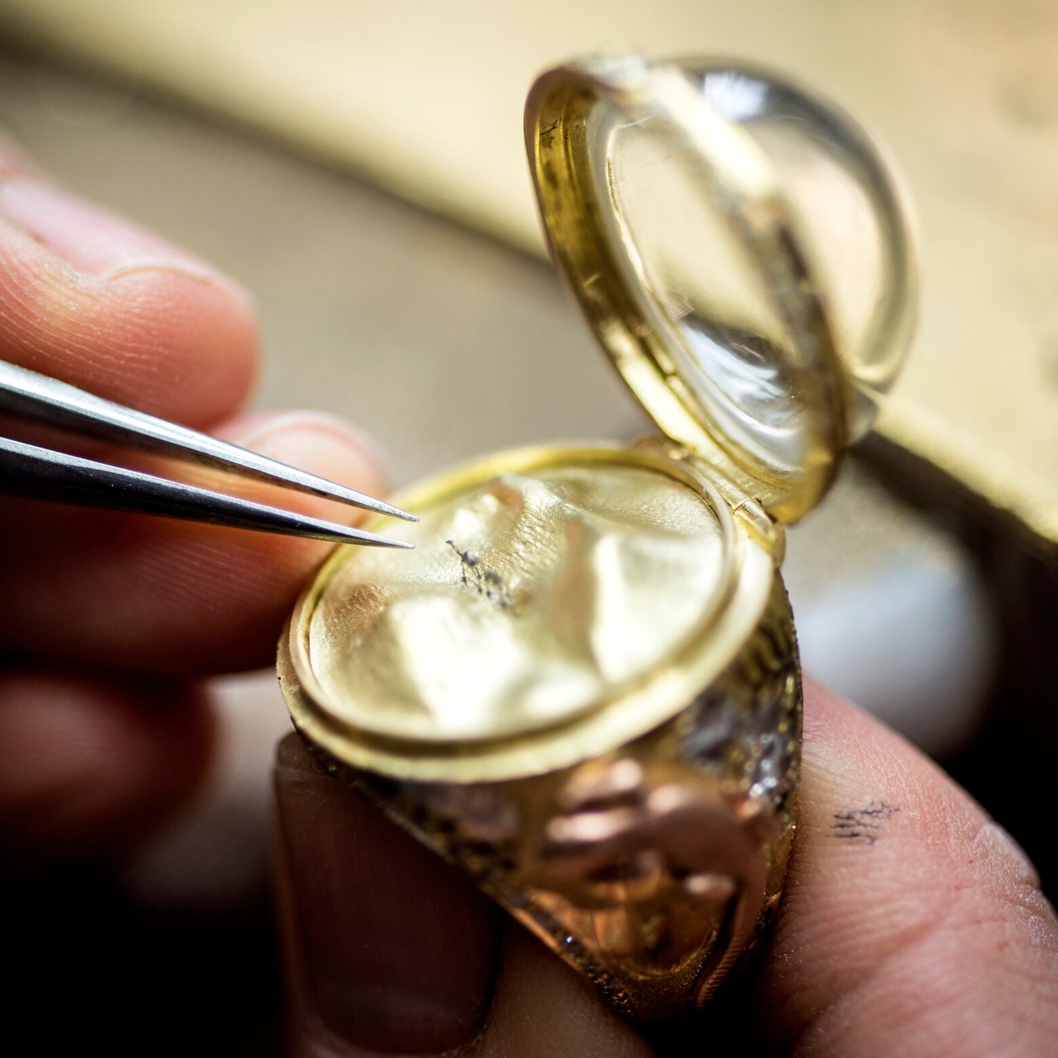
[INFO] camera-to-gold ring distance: 0.06 m
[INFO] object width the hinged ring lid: 0.02 m
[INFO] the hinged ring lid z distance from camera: 0.06 m
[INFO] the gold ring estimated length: 0.04 m
